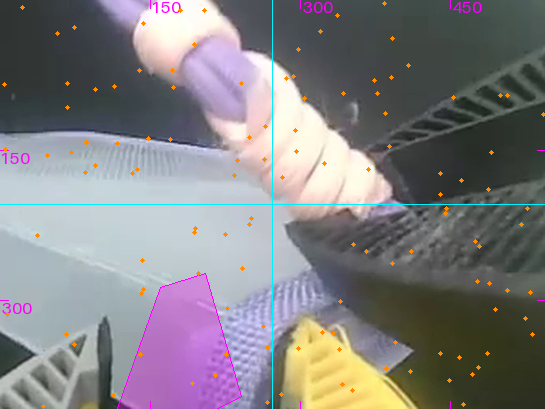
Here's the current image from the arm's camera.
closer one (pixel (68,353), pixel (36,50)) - pixel (68,353)
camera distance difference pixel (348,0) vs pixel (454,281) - 45 cm
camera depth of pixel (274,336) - 13 cm
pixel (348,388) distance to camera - 11 cm
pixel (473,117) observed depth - 13 cm
